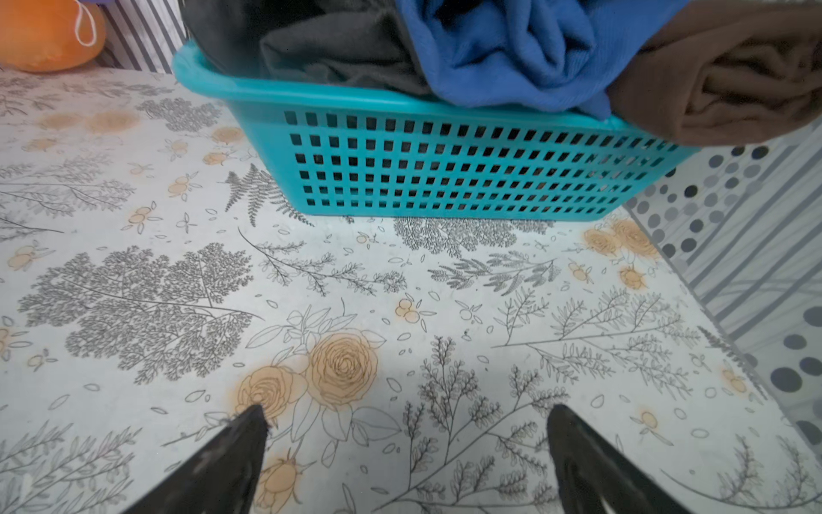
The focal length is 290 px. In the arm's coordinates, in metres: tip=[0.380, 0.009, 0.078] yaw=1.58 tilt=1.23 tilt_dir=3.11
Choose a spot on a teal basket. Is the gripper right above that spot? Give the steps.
Teal basket: pixel (445, 165)
Spot straight below the gripper: (391, 464)
Offset right in the image ≈ 0.023 m
Offset up in the image ≈ 0.146 m
Image right, in the arm's axes = (cos(yaw), sin(yaw)) = (cos(1.58), sin(1.58)) = (-0.009, 1.000)
Image up, in the arm's axes = (-sin(yaw), cos(yaw)) = (-1.000, -0.009)
Move = offset right × image right + offset up × image up = 0.023 × (-0.009, 1.000) + 0.146 × (-1.000, -0.009) = (-0.146, 0.022) m
New position = tip + move = (0.380, 0.009) + (-0.146, 0.022) = (0.234, 0.031) m
Distance to move = √((-0.146)² + 0.022²) = 0.148 m
Lined up (within 0.02 m)? 0.148 ≥ 0.02, so no
